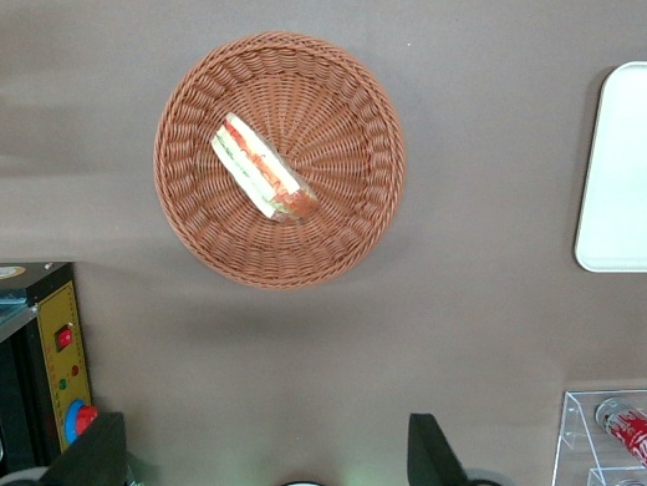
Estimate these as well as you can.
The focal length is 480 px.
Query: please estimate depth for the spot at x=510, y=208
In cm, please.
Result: I'd say 64.8 cm.
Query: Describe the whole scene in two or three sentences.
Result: A round brown wicker basket holding a sandwich rests on a plain grey surface. At the left is a black and yellow appliance with a red switch and a red and blue knob, while a white tray and a clear container with a red-labelled bottle are partly visible at the right. Two dark gripper fingers reach in from the bottom edge.
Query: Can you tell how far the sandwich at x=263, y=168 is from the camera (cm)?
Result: The sandwich at x=263, y=168 sits about 52.3 cm away.
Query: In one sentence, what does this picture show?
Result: A wrapped sandwich sits in a round woven basket on a grey surface, with a few other objects around the edges of the view.
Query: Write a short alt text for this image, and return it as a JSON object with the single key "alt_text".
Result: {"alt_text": "Overhead view of a sandwich in a round wicker basket on a grey surface, with a black and yellow appliance, a white tray and a clear container at the edges."}
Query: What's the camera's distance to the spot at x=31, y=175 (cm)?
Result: The depth is 60.6 cm.
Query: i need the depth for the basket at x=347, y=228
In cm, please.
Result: It's 61.8 cm away.
